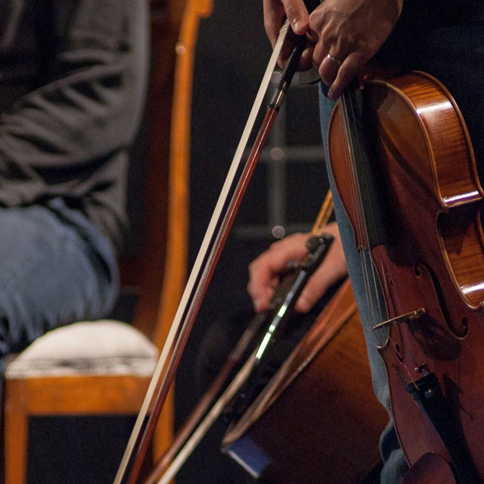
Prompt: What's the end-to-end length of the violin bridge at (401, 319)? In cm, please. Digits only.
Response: 4.2

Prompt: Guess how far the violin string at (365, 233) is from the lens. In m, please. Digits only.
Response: 0.909

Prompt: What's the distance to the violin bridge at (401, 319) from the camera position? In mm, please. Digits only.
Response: 876

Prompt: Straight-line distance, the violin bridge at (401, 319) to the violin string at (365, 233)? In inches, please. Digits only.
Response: 3.1

